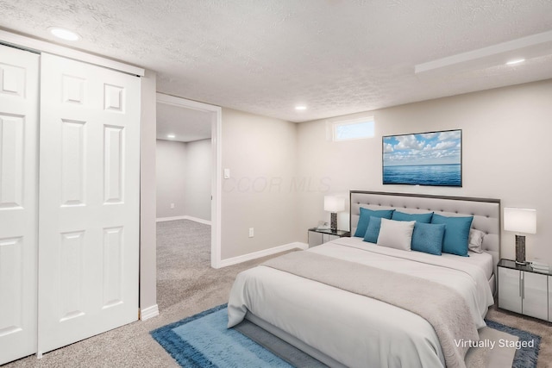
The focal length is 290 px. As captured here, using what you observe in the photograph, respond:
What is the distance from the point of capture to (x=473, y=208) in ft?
10.8

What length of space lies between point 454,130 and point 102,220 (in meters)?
3.91

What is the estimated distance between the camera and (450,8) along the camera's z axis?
1697 mm

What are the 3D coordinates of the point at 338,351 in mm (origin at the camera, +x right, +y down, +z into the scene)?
(404, 1081, 1844)

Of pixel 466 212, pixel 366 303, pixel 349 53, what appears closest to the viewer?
pixel 366 303

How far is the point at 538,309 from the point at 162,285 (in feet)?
12.7

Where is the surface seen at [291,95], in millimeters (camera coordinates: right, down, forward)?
(193, -1075, 3455)

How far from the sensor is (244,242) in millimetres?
4488

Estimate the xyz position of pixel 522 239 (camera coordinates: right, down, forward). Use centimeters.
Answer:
(246, 55, 286)

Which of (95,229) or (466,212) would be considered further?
(466,212)

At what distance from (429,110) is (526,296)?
2.27m

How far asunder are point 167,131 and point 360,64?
5.24 metres

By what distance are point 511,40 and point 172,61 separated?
105 inches

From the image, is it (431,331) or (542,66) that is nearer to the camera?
(431,331)

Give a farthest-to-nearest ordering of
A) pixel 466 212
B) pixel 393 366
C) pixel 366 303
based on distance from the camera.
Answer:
pixel 466 212, pixel 366 303, pixel 393 366

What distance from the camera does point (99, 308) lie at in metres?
2.38

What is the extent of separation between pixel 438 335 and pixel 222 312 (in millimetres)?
1902

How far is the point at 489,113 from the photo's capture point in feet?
10.6

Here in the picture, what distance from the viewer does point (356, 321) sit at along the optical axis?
1.79 metres

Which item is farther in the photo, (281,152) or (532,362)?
(281,152)

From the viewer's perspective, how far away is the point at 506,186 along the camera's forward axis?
3.14m

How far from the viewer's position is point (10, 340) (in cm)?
203

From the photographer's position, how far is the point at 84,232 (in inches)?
90.8
